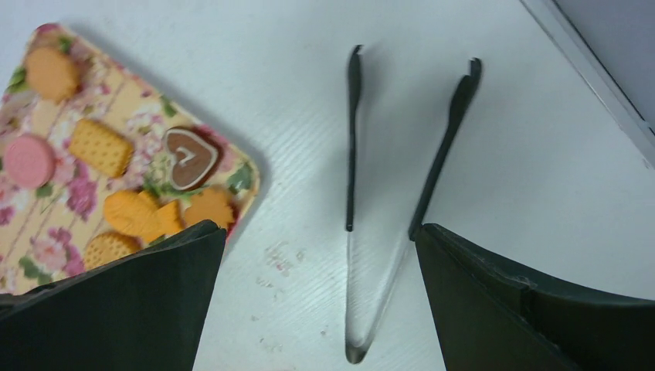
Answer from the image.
(1) Of the two upright gridlines in a rule-of-thirds overlay, which one, right or left, is closer to the flowered tray seen at (51, 216)?
Solution: left
(2) Which vertical edge of the frame is the closest one to the flowered tray seen at (51, 216), left or right?
Solution: left
